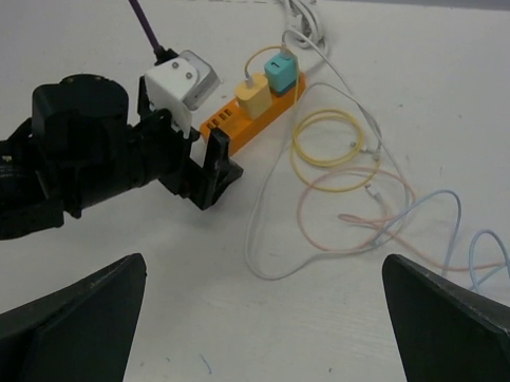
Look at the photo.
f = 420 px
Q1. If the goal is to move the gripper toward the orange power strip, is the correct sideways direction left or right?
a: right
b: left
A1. b

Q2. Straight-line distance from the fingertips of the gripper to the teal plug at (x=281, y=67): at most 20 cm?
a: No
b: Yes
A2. a

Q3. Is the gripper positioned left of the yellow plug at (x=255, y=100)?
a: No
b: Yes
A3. a

